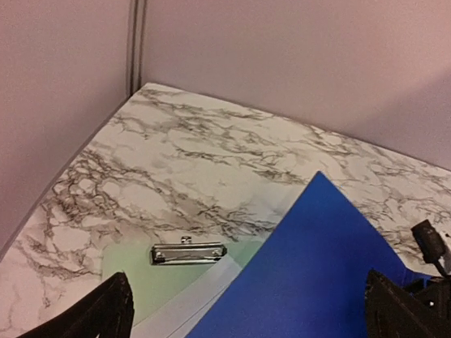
The horizontal offset in the image from the tool tip to the board near (144, 280) is 12 cm to the left.
The depth at the board near (144, 280) is 29 cm.
